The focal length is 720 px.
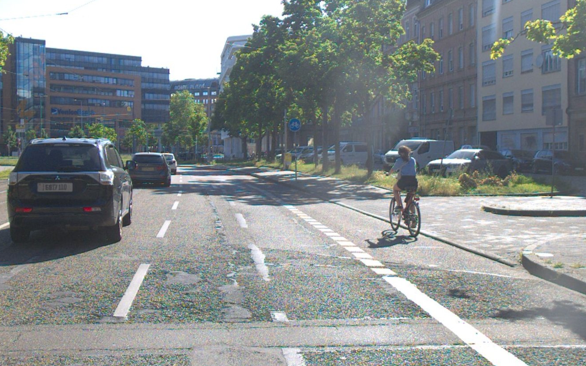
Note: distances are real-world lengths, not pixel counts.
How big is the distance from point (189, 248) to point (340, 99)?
2529 centimetres

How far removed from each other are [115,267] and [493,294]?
4767mm

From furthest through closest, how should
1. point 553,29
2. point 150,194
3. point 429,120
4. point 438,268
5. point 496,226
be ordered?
1. point 429,120
2. point 150,194
3. point 496,226
4. point 553,29
5. point 438,268

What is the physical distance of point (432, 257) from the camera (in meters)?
11.1

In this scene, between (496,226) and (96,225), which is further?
(496,226)

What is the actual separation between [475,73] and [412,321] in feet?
188

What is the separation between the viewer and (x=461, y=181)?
87.3ft

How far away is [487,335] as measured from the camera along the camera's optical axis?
6.46 m

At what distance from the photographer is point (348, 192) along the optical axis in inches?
1051

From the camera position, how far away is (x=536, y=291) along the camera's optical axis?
861 cm

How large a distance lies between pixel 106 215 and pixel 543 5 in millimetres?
46574

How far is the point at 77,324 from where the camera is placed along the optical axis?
651 centimetres

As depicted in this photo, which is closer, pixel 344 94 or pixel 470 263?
pixel 470 263

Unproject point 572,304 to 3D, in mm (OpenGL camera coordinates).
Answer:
(3003, -1247, -7967)

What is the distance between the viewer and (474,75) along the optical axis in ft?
203

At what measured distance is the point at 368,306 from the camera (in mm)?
7549

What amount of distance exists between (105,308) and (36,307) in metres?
0.70

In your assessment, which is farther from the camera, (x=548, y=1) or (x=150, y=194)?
(x=548, y=1)

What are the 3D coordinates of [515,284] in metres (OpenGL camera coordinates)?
(2.73, -1.19, -9.07)

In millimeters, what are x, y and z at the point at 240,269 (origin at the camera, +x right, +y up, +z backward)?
(-700, -1103, -9607)

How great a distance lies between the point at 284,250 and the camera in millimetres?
11359

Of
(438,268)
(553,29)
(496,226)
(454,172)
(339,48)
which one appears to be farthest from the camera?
(339,48)

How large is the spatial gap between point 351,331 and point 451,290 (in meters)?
2.48
